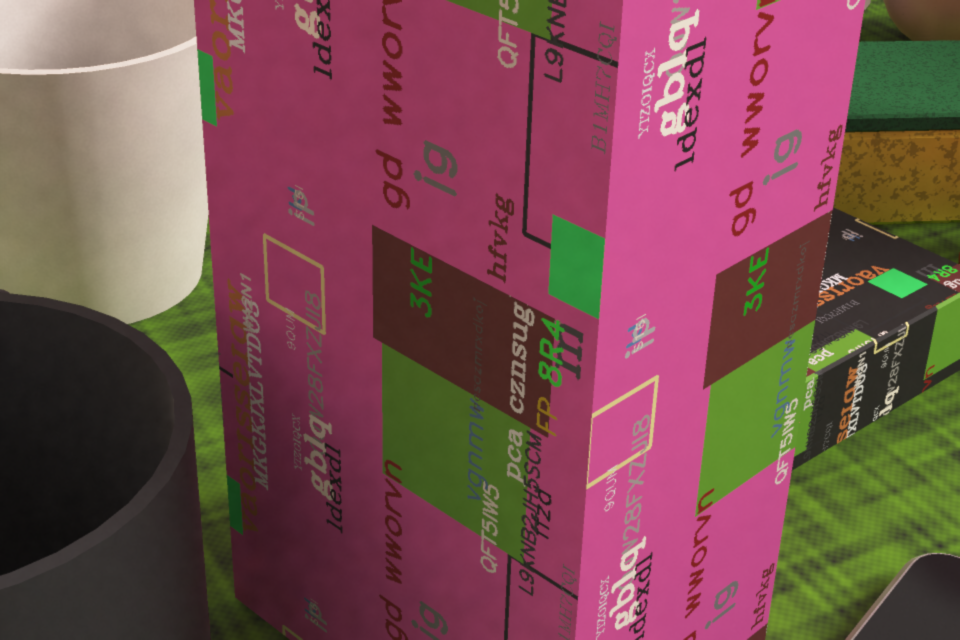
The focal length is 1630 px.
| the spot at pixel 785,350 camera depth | 29 cm. |
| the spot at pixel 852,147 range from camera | 51 cm. |
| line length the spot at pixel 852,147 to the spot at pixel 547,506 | 27 cm. |
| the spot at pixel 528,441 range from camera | 27 cm. |
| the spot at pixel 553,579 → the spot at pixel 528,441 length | 3 cm. |
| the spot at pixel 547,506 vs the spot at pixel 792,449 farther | The spot at pixel 792,449. |
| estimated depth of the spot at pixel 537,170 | 24 cm. |
